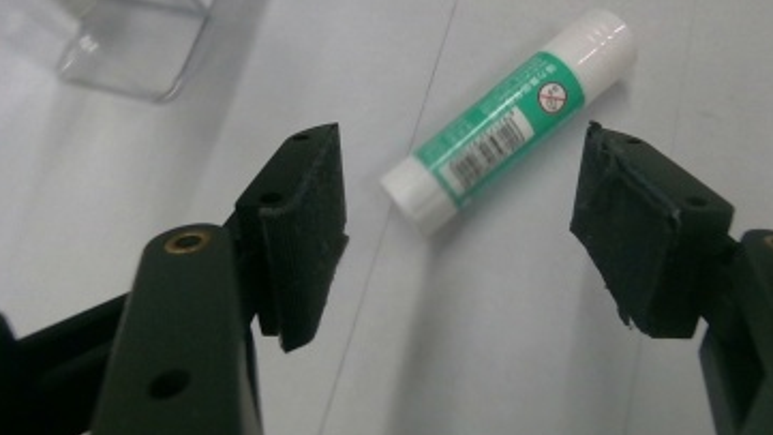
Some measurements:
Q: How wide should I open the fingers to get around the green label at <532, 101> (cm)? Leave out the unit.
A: 2.2
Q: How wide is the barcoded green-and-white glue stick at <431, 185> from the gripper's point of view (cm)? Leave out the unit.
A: 2.2
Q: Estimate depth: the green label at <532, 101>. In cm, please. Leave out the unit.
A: 14.8
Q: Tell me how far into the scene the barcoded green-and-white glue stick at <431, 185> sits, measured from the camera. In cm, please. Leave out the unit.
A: 14.4
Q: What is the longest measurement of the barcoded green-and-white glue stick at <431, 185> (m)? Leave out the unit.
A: 0.094
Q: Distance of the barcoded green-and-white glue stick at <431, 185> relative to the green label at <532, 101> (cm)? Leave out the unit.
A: 4.2
